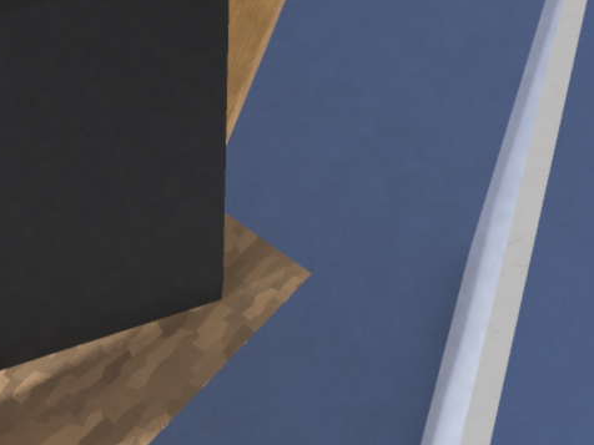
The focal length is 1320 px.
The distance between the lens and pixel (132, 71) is 3.3 ft.
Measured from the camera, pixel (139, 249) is 4.0 ft away.
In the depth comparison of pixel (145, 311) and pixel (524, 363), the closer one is pixel (145, 311).
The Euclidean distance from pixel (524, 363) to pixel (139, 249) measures 3.4 ft.
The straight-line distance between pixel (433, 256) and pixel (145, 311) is 3.2 ft.
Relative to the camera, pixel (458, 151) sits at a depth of 7.6 ft.
